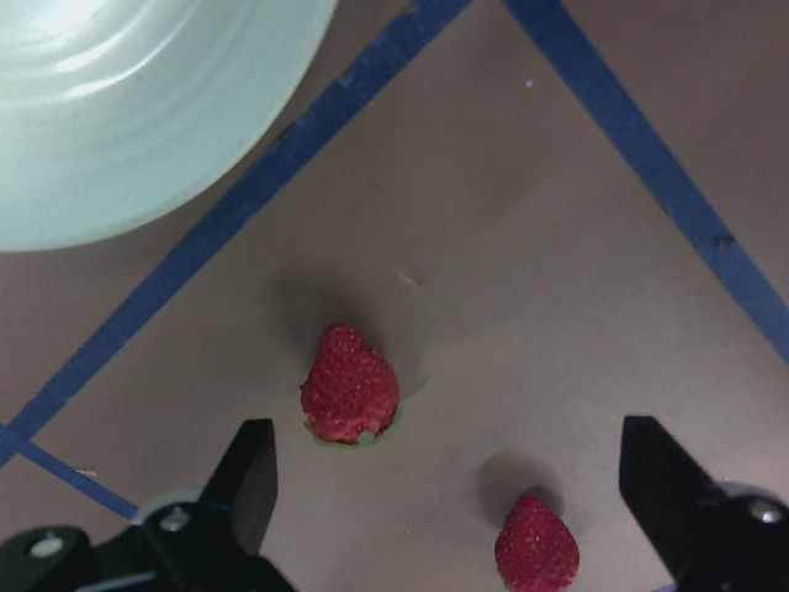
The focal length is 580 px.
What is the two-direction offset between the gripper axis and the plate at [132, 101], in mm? left by 78 and up by 88
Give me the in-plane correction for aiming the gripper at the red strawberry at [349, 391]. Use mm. left by 28 and up by 8
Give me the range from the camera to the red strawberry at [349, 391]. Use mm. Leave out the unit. 169
